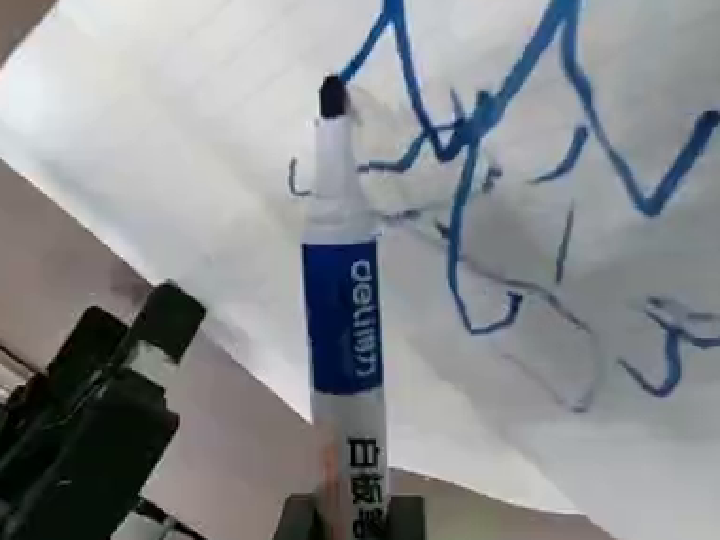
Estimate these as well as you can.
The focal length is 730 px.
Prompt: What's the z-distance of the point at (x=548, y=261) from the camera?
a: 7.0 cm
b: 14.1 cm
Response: b

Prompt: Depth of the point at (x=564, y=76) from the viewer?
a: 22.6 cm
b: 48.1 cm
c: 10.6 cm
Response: c

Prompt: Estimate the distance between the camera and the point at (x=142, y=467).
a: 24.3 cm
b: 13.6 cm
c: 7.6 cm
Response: a

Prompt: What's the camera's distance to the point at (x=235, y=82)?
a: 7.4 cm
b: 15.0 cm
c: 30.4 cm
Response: b

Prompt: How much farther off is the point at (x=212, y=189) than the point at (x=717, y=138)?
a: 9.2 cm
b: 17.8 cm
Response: a

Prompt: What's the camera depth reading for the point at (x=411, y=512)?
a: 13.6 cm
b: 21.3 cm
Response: a

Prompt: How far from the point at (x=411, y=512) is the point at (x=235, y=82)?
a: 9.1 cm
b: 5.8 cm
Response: a

